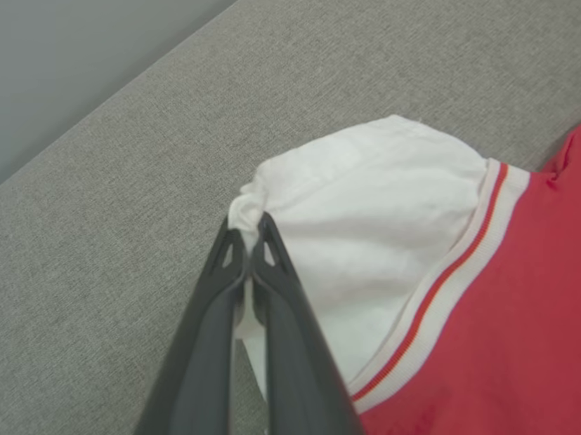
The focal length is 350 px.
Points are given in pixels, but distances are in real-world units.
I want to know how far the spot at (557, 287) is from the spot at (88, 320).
About 22.5cm.
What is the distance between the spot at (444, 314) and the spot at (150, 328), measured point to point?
Somewhere around 13.8cm.
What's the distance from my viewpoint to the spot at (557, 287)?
About 16.9cm from the camera.
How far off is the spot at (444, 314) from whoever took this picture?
16.4cm, roughly.
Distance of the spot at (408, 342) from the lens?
Close to 15.7cm.
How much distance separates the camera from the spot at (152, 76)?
That's 22.7cm.
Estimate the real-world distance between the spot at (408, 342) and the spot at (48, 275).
Roughly 18.9cm in a straight line.
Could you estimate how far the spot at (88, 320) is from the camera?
I'd estimate 16.9cm.
